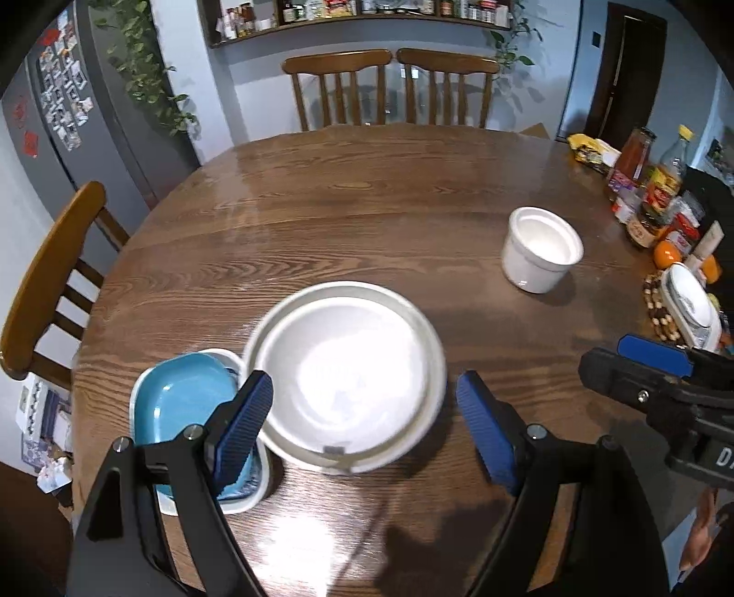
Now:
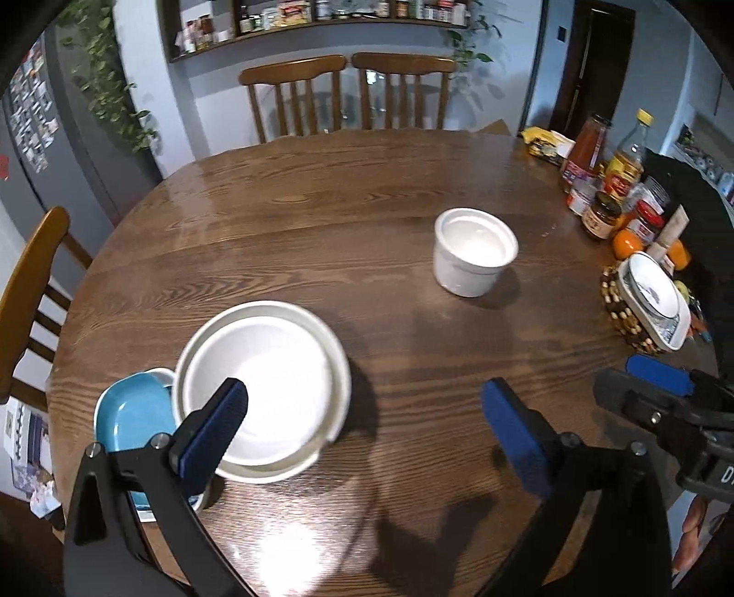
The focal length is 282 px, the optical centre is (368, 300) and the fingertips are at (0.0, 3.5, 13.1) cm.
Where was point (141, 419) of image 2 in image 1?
[188, 404]
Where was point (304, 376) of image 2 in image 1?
[392, 360]
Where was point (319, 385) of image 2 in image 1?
[407, 370]
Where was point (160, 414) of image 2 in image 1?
[215, 399]
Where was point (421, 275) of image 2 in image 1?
[490, 269]
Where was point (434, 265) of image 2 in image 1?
[503, 259]
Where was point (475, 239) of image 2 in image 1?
[542, 237]
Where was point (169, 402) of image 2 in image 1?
[231, 385]
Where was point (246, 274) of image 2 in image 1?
[310, 256]
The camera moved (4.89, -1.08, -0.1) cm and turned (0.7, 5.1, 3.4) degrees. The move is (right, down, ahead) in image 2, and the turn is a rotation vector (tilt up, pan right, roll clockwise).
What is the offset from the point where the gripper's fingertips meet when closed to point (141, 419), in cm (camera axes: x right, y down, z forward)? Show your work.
Match in image 1: (188, 404)
Lens distortion: too large to triangulate
Estimated depth ≈ 19.2 cm
Right of the camera ≈ -22.6 cm
Down from the camera ≈ 11.9 cm
From the fingertips = (right, down, depth) − fingertips = (-22.6, 11.9, 19.2) − (0.0, 3.5, 13.1) = (-22.6, 8.4, 6.1) cm
Would closing now pinch that exact spot? no
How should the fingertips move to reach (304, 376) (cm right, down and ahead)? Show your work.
Match in image 1: (392, 360)
Lens distortion: small
Without the rotation = (392, 360) rotated by (-0.7, -5.1, -3.4) degrees = (370, 363)
Parallax in x = 370 − 304 = 66 px
Pixels from centre = 370 − 368 = 2 px
Depth = (focal length × move right − pixels from centre × move ahead) / parallax = (282 × 4.89 − 2 × (-0.1)) / 66 = (1378.98 − (-0.2)) / 66 = 1379.18 / 66 = 20.9 cm
Right of the camera ≈ -5.0 cm
Down from the camera ≈ 5.9 cm
From the fingertips = (right, down, depth) − fingertips = (-5.0, 5.9, 20.9) − (0.0, 3.5, 13.1) = (-5.0, 2.4, 7.8) cm
Would closing now pinch that exact spot? no
